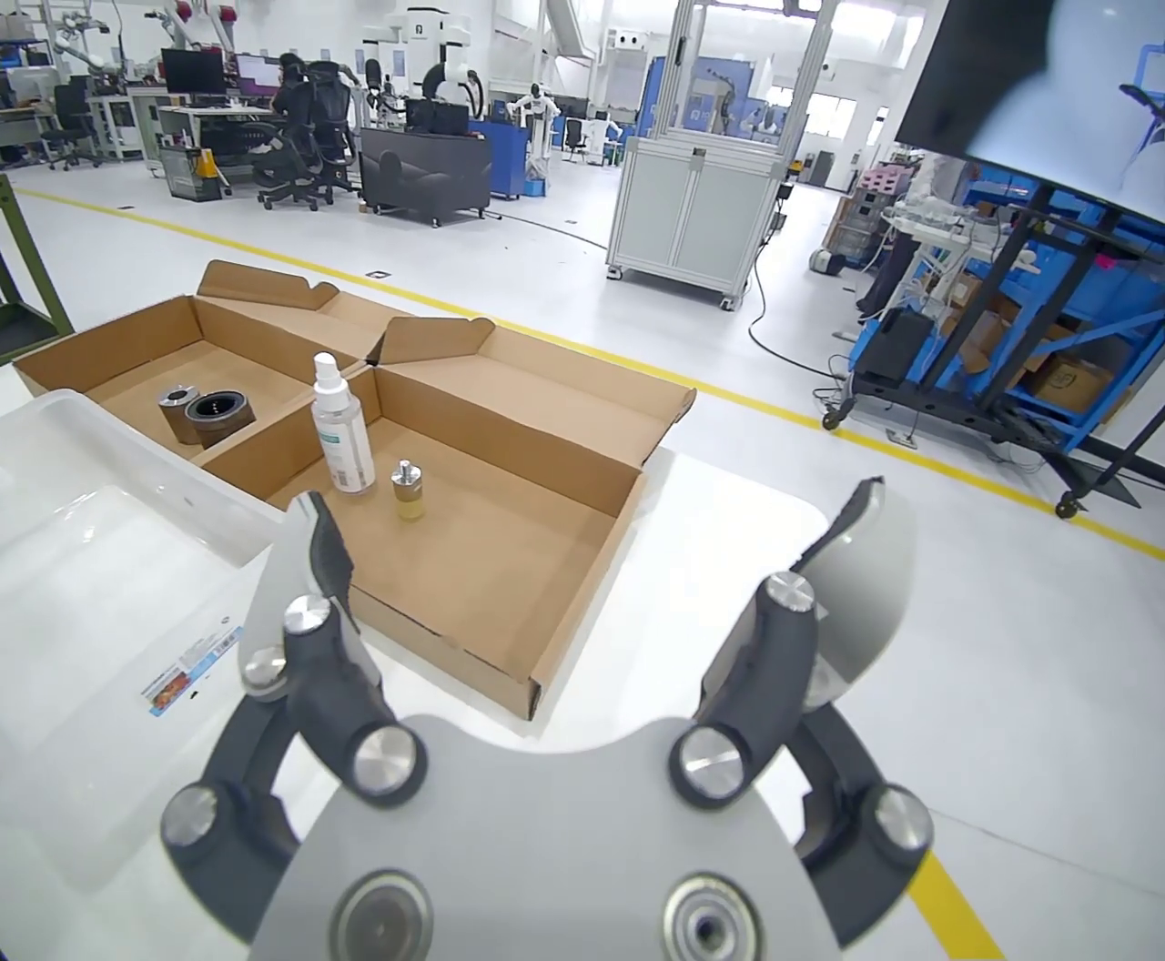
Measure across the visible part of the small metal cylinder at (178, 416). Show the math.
Real size ~ 5.7 cm
Opposite edges: (178, 386), (179, 441)
Size in pixels = sqrt((179 - 178)**2 + (441 - 386)**2) = 55 px
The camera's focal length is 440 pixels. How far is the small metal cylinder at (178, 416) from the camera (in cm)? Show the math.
Distance = focal length * real size / size in pixels = 440 * 5.7 / 55 = 45.6 cm
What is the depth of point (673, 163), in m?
2.244
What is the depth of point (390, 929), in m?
0.043
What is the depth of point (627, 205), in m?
2.437
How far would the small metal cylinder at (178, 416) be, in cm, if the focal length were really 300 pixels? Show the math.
Distance = focal length * real size / size in pixels = 300 * 5.7 / 55 = 31.1 cm
